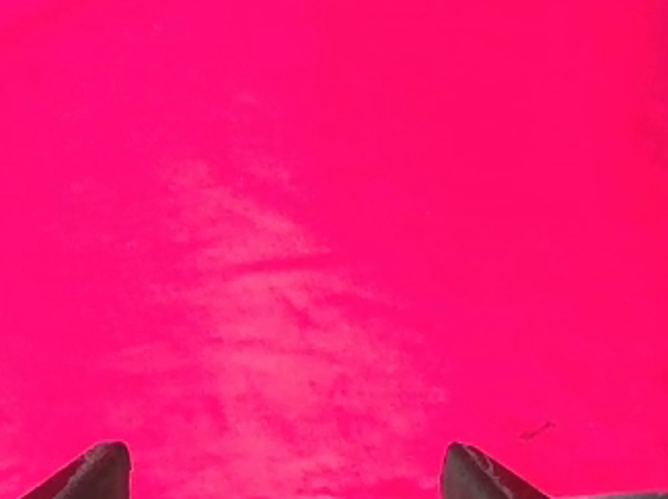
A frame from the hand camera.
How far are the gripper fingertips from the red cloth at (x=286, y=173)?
From the fingertips, the distance to the red cloth at (x=286, y=173) comes to 173 mm.
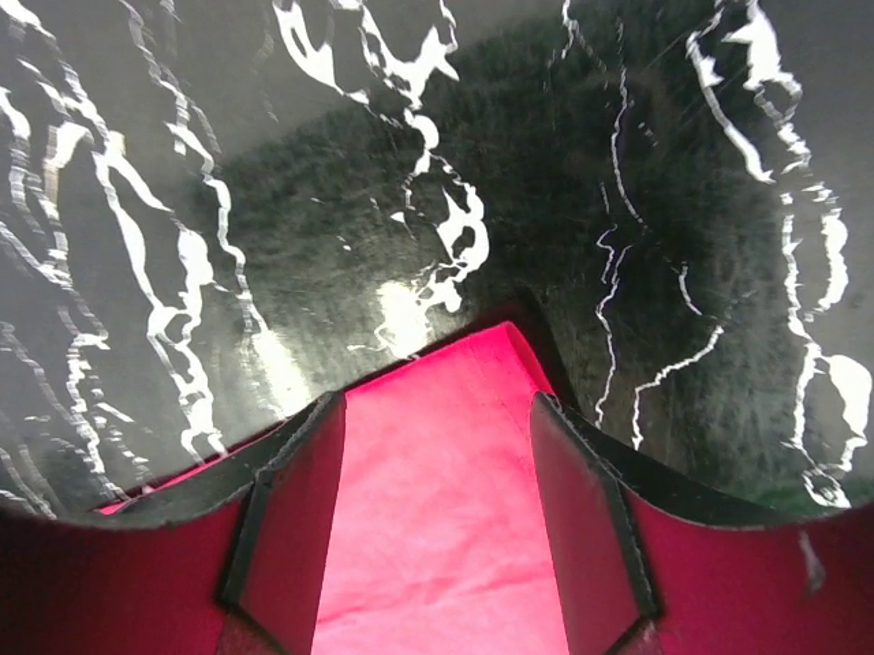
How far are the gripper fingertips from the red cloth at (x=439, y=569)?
From the fingertips, the distance to the red cloth at (x=439, y=569) comes to 113 mm.
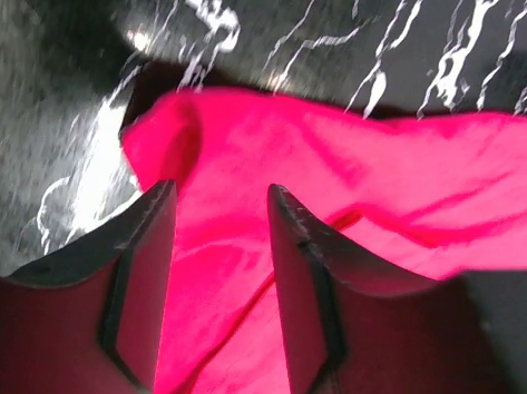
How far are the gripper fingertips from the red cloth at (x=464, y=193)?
From the fingertips, the distance to the red cloth at (x=464, y=193) comes to 232 mm.
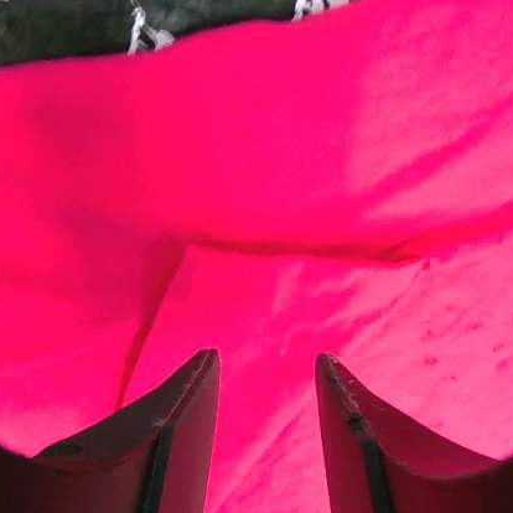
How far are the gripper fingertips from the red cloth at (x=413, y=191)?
From the fingertips, the distance to the red cloth at (x=413, y=191) comes to 93 mm.
